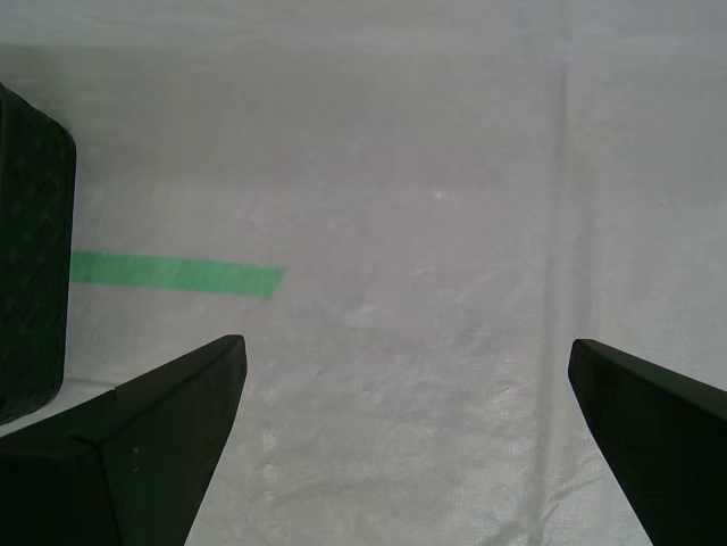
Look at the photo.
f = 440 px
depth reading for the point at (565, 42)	10.8in
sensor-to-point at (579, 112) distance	10.7in
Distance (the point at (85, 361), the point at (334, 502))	6.8in
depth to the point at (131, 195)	10.6in
